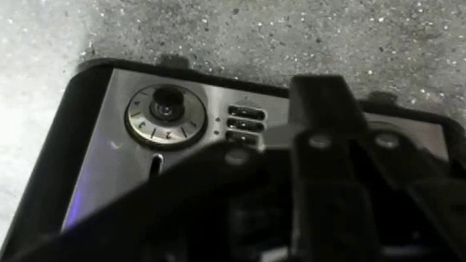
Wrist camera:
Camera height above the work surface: 284 millimetres
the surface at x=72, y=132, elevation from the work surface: 71 millimetres
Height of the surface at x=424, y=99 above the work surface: 0 millimetres
